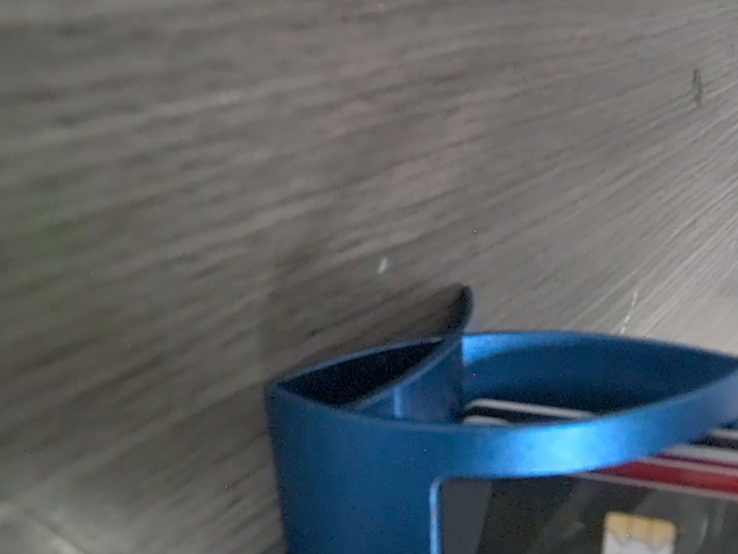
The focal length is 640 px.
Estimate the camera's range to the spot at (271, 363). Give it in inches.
3.1 inches
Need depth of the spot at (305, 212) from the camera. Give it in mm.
79 millimeters
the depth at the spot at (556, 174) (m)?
0.124 meters
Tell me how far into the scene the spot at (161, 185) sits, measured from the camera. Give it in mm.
65 millimeters
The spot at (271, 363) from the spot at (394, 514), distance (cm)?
2.3 centimeters
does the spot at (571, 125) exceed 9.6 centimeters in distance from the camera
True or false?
true
